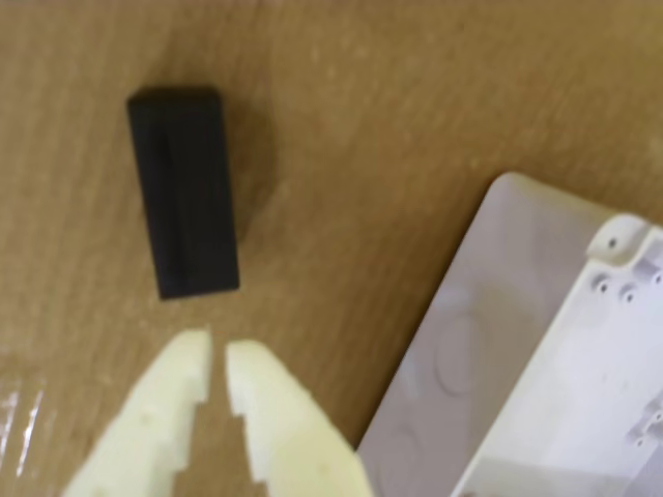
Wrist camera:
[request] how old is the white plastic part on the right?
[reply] Can't tell its age from a photo.
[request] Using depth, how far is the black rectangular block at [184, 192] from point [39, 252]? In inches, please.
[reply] 1.8 inches
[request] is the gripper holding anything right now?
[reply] No, the jaws look empty and aren't gripping anything.
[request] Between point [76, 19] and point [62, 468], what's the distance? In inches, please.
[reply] 4.9 inches
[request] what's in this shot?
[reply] A wrist-camera view of a black rectangular block on a brown cardboard-like surface, with pale gripper fingers at the bottom and a white plastic enclosure-like part with small holes at the right.
